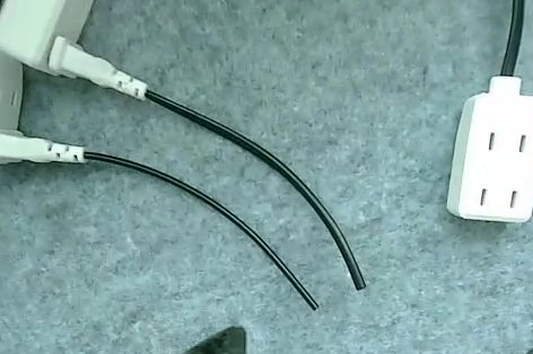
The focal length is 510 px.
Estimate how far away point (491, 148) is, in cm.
20.0
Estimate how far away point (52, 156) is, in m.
0.23
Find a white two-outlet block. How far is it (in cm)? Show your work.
Position in the image: (500, 133)
Opposite edges: (487, 220), (510, 77)
Apparent span = sqrt((510 - 487)^2 + (220 - 77)^2) = 145 px
Physical span: about 5.7 cm
Distance from the camera = focal length * physical span / apparent span = 510 * 5.7 / 145 = 20.0 cm
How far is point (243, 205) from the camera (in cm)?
23.6
